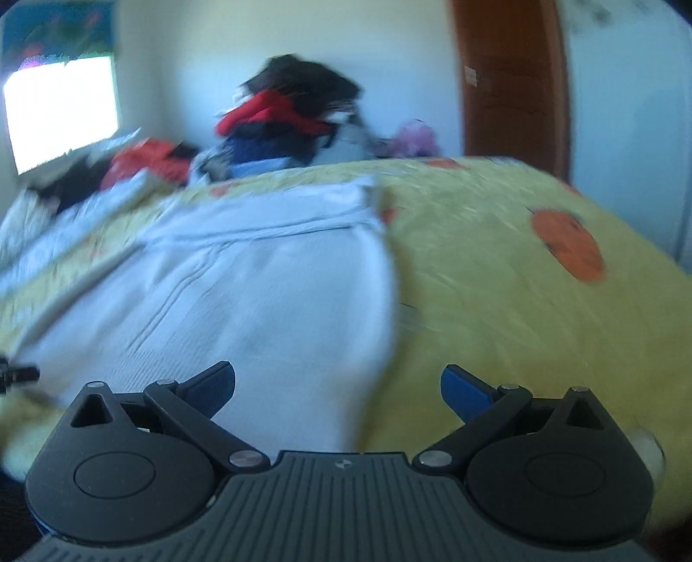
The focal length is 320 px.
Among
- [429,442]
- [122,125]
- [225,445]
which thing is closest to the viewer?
[225,445]

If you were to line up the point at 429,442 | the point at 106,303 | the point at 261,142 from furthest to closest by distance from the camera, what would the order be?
the point at 261,142 → the point at 106,303 → the point at 429,442

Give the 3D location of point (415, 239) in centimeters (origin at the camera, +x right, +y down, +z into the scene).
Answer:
(8.7, -5.9, 37.3)

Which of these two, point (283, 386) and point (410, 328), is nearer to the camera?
point (283, 386)

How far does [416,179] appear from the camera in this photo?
0.618 m

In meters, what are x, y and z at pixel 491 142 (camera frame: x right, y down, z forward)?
(1.125, -1.108, 2.051)

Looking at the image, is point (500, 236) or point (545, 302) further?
point (500, 236)

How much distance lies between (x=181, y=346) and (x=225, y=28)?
9.716 feet

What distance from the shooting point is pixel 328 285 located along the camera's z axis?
30.4 centimetres

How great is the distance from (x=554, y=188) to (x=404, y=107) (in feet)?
6.453

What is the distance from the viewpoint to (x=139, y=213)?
647 mm

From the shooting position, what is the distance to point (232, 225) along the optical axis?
17.92 inches

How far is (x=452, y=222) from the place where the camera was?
40.4 centimetres

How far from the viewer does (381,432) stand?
0.547ft

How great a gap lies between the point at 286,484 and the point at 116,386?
0.784 ft

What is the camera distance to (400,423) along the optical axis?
171 mm

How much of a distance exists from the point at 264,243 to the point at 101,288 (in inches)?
9.94

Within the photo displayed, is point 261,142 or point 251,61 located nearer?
point 261,142

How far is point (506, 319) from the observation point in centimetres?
23.2

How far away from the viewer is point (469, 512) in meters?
0.041

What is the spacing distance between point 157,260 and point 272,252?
0.185m

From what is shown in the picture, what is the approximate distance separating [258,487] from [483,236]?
1.235ft

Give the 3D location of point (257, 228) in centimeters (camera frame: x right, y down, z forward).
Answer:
(-11.9, -8.4, 43.3)
